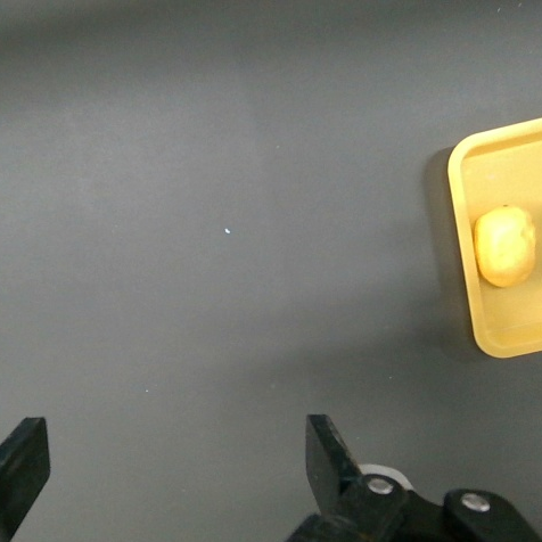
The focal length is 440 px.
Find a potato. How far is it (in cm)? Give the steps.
Pixel: (506, 245)
Endpoints: (502, 206), (508, 285)
Span in the image = √((508 - 502)² + (285 - 206)²) = 79 px
Actual span ≈ 8.9 cm
Depth = focal length × actual span / span in the image = 440 × 8.9 / 79 = 49.6 cm
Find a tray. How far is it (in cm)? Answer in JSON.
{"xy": [468, 195], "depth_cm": 51.5}
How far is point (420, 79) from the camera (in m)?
0.50
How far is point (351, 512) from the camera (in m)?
0.10
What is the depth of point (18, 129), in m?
0.52
